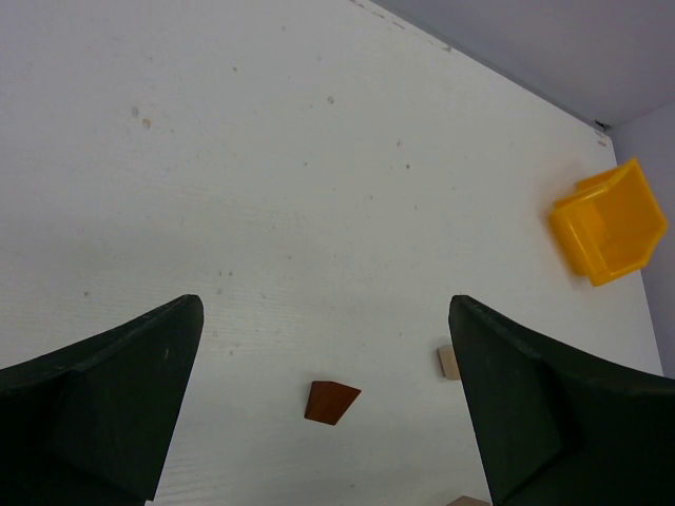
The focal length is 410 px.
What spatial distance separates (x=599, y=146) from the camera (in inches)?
29.62

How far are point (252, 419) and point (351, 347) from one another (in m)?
0.104

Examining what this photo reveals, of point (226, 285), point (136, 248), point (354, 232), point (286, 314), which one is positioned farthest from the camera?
point (354, 232)

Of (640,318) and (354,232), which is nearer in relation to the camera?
(354,232)

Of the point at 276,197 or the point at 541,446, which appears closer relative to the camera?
the point at 541,446

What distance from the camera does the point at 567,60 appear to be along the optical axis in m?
0.623

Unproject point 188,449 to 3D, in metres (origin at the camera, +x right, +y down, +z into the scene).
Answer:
(-0.104, 0.129, 0.271)

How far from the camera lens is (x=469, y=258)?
47.7cm

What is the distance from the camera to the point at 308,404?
1.064ft

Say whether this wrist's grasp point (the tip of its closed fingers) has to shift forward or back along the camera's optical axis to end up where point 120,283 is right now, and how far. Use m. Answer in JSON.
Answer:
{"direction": "forward", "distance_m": 0.125}

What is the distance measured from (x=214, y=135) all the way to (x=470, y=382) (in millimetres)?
290

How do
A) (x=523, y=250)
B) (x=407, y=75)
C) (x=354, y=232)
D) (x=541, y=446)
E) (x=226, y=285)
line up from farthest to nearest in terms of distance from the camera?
1. (x=523, y=250)
2. (x=407, y=75)
3. (x=354, y=232)
4. (x=226, y=285)
5. (x=541, y=446)

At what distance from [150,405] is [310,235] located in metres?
0.261

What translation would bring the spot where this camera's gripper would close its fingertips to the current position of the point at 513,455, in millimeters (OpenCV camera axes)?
(48, 23, -52)

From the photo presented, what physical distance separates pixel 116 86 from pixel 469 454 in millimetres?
453

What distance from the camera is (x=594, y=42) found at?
1.950 feet

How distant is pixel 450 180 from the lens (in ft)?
1.601

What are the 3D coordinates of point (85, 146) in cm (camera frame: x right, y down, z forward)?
(-17.8, -7.6, 28.1)

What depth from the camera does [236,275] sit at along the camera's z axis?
318 mm

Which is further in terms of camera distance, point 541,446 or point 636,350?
point 636,350

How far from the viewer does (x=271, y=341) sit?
1.054ft

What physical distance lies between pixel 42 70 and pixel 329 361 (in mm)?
298

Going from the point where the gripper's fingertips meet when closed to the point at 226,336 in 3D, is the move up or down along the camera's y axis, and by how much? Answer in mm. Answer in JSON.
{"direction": "down", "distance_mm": 35}

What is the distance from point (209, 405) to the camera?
28.5 centimetres

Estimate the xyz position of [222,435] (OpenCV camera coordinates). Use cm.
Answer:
(-8.5, 12.5, 28.5)

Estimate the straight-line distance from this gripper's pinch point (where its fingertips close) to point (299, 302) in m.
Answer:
0.197

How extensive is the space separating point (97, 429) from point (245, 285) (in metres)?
0.236
